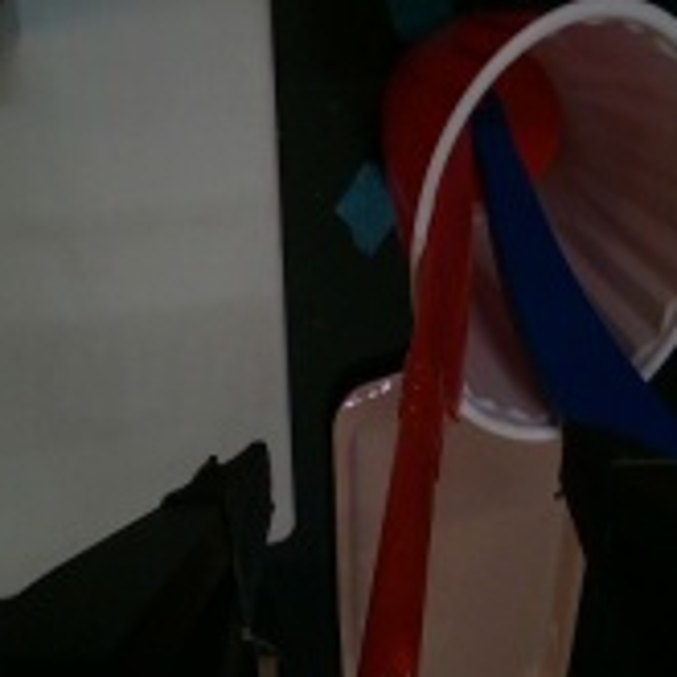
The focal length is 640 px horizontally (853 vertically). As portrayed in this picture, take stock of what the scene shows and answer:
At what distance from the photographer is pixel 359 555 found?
14.05 inches

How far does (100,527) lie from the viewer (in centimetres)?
31.5

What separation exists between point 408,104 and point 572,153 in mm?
90

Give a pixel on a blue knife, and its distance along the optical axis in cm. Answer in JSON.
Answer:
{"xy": [601, 359], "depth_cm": 20.8}

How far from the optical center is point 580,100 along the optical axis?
10.42 inches

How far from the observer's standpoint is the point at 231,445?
0.316m

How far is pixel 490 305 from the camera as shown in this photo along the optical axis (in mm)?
256

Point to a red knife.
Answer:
(428, 441)

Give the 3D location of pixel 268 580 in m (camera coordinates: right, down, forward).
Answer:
(-0.038, 0.099, 0.349)

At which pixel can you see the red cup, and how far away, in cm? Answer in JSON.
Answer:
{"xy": [617, 178], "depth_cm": 25.2}

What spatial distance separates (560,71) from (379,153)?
8.0 centimetres

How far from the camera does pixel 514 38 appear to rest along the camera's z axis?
17.8 cm

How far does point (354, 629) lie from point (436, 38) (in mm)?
252

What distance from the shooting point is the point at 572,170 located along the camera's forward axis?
0.278 metres

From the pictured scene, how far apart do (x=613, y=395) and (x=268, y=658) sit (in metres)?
0.233

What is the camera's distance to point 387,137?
25.5cm

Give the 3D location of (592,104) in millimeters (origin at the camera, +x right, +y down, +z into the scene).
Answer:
(103, -71, 256)
